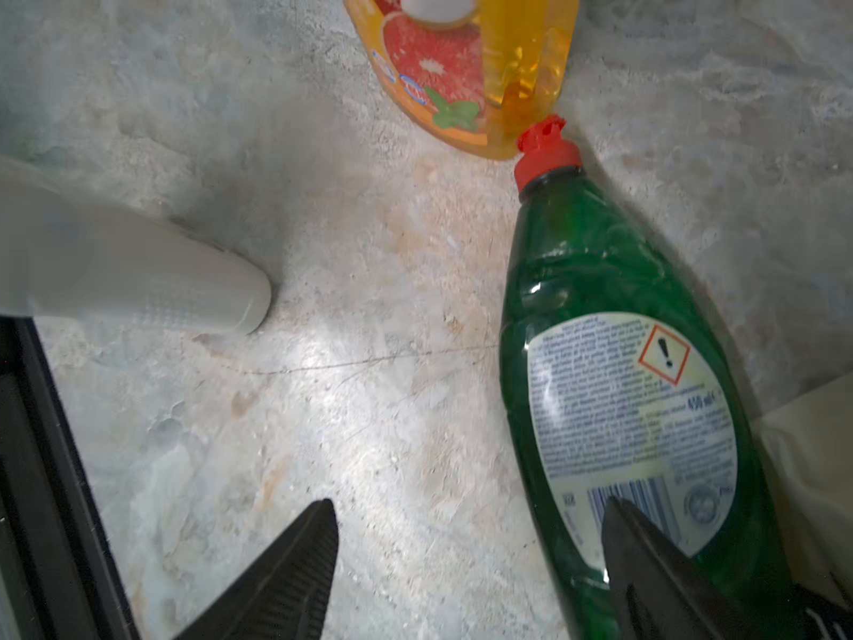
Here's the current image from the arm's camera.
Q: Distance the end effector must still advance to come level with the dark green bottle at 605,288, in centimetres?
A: 6.7 centimetres.
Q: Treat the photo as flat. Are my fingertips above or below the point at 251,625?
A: Above.
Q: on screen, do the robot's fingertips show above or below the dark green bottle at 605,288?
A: Below.
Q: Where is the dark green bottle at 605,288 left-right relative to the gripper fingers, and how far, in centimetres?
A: Right: 5.4 centimetres.
